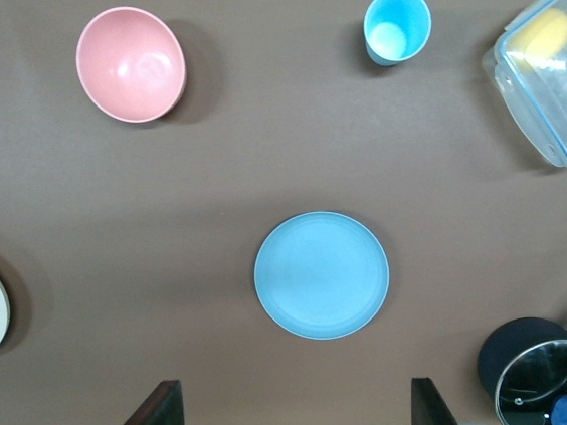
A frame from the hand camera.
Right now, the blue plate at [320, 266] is 443 mm from the gripper tips.
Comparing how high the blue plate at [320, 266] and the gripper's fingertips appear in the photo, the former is higher.
